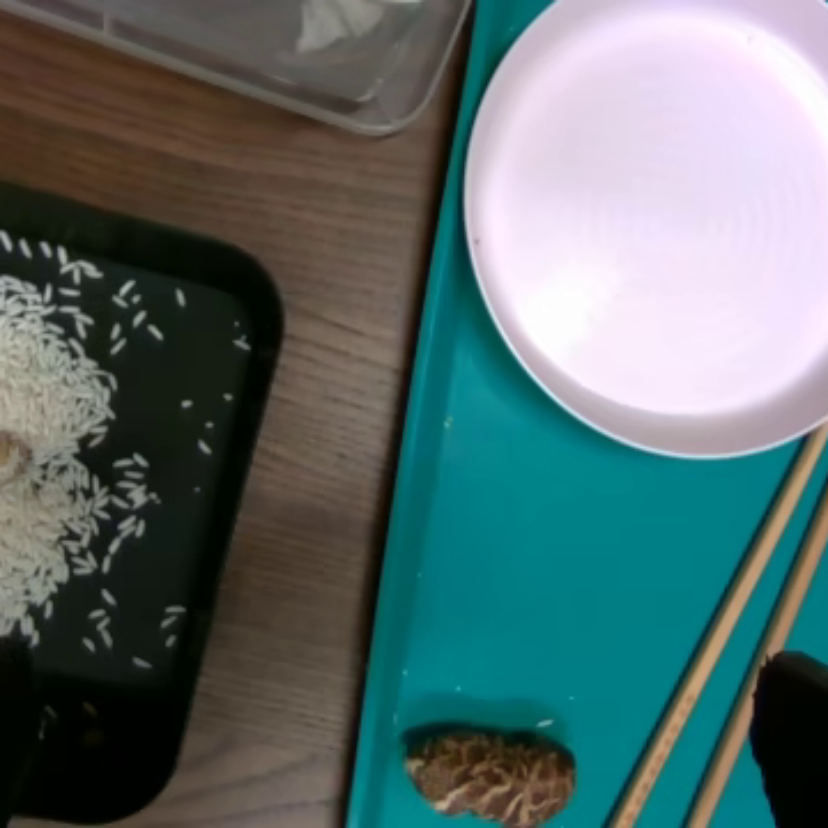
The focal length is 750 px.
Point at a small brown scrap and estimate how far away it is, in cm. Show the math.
Position in the image: (497, 778)
Edges: (407, 771), (574, 785)
Size in the image = √((574 - 407)² + (785 - 771)²) = 168 px
True size ≈ 6.2 cm
Distance = focal length × true size / size in the image = 750 × 6.2 / 168 = 27.7 cm
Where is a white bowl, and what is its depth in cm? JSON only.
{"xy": [698, 192], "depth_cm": 29.4}
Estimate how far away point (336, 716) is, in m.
0.281
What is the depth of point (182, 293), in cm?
26.5
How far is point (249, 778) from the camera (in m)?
0.277
